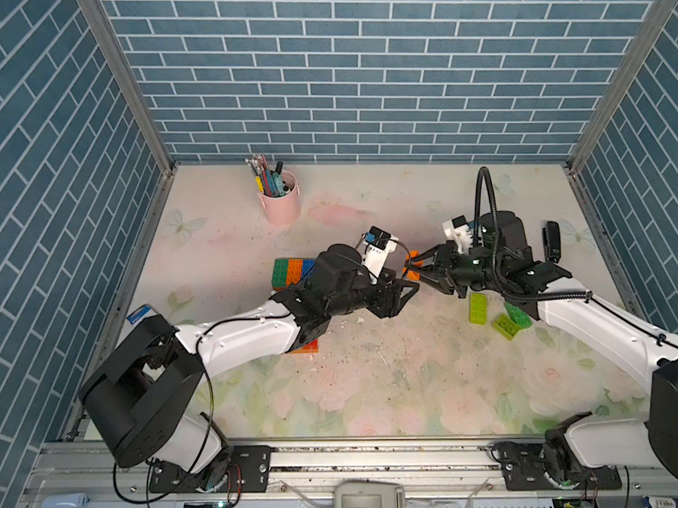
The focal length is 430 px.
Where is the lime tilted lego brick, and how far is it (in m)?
(503, 323), 0.912 m
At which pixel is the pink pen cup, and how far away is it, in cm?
(279, 210), 105.5 cm
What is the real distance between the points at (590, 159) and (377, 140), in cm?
60.9
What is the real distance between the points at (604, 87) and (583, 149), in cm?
19.7
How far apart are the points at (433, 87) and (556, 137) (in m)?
0.410
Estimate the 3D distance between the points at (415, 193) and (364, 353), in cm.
46.4
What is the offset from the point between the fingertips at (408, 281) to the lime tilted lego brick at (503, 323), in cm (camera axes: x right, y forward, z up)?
21.2, 9.5, -10.7
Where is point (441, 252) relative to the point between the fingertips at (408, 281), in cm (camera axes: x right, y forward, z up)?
5.3, -4.9, 6.2
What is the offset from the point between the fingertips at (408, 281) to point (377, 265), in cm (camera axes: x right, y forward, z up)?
-6.3, -7.6, 4.2
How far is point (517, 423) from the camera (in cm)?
80.8
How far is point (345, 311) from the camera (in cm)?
71.4
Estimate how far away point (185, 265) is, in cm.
102.9
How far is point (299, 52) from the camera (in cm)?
99.8
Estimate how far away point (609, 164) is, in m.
1.129
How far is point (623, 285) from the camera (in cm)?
105.3
